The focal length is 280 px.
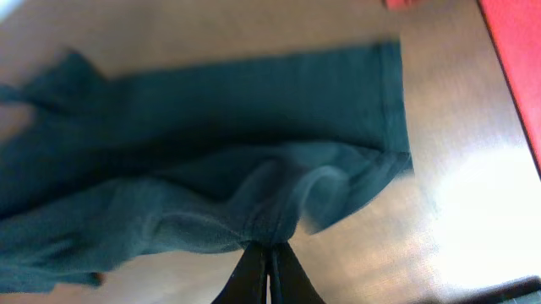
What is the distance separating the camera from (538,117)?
29.9 cm

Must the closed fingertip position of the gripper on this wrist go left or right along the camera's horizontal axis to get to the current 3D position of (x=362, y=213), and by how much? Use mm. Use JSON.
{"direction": "right", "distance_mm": 121}

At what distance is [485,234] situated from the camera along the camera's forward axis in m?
0.32

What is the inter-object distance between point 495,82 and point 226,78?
335mm

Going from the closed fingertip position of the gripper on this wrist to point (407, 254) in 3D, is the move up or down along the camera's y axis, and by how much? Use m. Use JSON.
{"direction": "down", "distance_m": 0.094}

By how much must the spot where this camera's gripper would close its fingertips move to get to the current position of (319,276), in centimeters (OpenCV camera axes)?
(7.0, 13.4, 27.2)

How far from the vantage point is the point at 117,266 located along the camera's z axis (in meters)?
0.44

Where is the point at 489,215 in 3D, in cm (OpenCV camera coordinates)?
(25.7, 7.6, 31.6)

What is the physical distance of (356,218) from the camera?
0.35 meters

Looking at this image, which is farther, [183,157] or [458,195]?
[183,157]

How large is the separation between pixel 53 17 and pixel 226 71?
0.35 meters

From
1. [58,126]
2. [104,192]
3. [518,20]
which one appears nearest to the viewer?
[518,20]

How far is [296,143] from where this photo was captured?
369mm

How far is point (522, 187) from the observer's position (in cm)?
30.7

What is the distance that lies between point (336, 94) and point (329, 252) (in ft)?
0.69

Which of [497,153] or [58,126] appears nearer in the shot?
[497,153]

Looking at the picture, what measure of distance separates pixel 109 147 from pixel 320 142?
0.33 metres

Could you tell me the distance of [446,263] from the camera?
0.33 m

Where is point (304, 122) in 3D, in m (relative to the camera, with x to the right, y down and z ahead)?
(0.050, -0.039, 0.372)

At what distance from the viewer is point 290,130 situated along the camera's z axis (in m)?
0.38

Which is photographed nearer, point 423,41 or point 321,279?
point 423,41

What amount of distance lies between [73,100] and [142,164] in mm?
182

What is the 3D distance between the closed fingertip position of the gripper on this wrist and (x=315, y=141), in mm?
282

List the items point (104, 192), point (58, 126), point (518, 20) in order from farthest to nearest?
point (58, 126), point (104, 192), point (518, 20)

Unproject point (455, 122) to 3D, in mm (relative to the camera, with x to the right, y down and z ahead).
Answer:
(223, -35, 324)

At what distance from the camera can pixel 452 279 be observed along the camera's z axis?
32.6cm

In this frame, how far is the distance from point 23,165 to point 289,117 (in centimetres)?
45.6
